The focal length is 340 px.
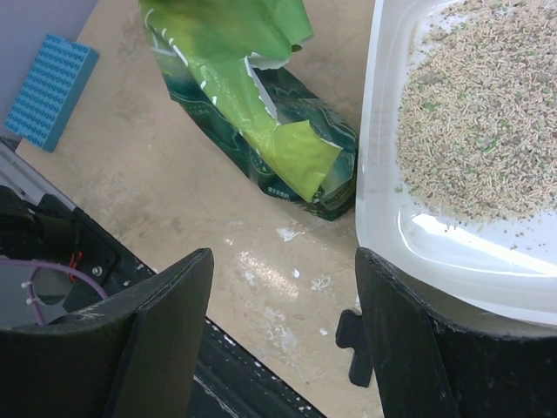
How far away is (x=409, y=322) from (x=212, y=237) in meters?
0.38

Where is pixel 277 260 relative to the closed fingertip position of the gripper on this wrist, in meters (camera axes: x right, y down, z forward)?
(-0.008, 0.037, 0.255)

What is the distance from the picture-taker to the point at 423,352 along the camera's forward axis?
7.4cm

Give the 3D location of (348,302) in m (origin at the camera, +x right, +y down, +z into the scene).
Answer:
(0.068, 0.095, 0.367)

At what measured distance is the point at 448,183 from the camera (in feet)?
1.13

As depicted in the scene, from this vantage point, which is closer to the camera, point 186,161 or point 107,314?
point 107,314

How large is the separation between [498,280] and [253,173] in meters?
0.25

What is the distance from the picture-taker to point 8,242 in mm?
406

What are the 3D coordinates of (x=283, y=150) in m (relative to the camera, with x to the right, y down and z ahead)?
(-0.001, -0.037, 0.200)

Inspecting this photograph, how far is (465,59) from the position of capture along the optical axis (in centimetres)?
35.9

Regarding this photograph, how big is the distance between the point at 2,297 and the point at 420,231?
64.8 cm

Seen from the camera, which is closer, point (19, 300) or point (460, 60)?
point (460, 60)

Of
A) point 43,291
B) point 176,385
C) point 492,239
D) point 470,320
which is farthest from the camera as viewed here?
point 43,291

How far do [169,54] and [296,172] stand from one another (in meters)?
0.17

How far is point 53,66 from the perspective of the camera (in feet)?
1.94

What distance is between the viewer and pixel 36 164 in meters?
0.59

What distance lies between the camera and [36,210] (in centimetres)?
50.6

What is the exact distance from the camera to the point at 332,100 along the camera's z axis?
0.41 m

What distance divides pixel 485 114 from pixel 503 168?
0.189 ft

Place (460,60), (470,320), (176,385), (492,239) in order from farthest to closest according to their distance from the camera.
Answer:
(460,60) → (492,239) → (176,385) → (470,320)

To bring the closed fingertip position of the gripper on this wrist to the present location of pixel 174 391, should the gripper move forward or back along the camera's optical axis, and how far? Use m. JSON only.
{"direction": "back", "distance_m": 0.049}

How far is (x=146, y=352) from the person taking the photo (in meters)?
0.08

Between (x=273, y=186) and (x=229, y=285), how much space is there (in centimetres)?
17.0

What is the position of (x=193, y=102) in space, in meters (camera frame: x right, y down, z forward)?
(-0.088, -0.107, 0.327)

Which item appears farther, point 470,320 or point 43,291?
point 43,291

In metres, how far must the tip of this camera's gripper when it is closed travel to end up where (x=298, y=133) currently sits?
0.08

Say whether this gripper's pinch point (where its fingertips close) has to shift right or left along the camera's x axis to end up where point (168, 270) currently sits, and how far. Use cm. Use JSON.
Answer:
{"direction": "left", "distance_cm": 3.8}
